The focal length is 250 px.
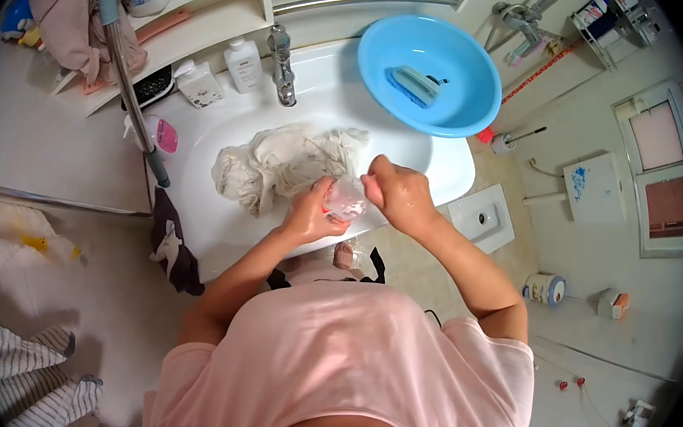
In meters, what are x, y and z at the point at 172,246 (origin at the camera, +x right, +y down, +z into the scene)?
(-0.361, 0.071, 0.449)

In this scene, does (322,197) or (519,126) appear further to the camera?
(519,126)

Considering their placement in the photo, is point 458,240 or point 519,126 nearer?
point 458,240

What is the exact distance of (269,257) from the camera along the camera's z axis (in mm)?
384

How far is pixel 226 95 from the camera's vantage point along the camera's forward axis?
525mm

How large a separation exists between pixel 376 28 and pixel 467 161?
402mm

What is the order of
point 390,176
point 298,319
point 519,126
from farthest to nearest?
1. point 519,126
2. point 390,176
3. point 298,319

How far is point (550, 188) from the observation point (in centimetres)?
129.6

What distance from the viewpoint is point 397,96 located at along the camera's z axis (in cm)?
58.7

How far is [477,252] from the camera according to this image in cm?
31.6

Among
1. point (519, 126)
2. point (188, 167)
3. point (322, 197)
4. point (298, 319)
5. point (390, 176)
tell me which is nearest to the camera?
point (298, 319)

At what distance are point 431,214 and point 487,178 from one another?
154.9 cm

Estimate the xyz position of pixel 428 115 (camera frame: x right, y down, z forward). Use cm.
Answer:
(22.4, -24.8, 58.0)

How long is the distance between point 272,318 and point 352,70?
61.4 cm

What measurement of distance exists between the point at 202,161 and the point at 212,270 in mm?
265

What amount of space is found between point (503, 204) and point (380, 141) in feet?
4.254

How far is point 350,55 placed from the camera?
22.60 inches

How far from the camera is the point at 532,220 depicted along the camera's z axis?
148.6 centimetres

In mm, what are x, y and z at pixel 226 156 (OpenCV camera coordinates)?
(-304, -151, 609)

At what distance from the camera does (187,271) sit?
18.72 inches

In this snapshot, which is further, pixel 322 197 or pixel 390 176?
pixel 322 197

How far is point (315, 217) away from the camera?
1.309 feet

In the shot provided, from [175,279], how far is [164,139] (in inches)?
12.29
